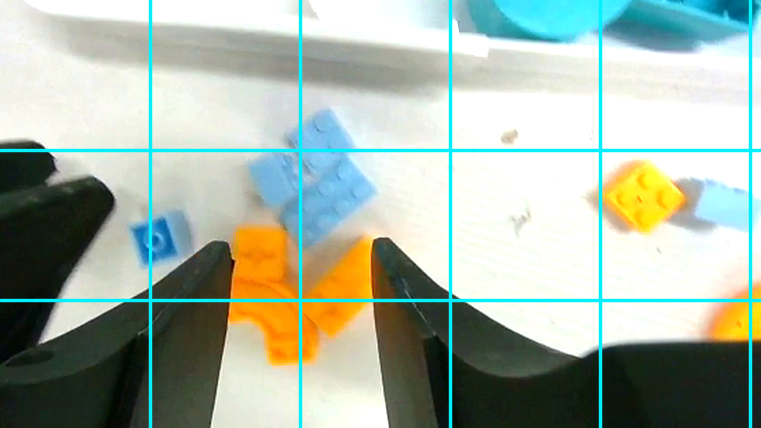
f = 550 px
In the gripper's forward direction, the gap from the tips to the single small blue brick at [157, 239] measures 0.02 m.
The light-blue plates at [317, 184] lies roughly 0.03 m from the fingertips.
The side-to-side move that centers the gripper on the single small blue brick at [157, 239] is 0.05 m to the left.
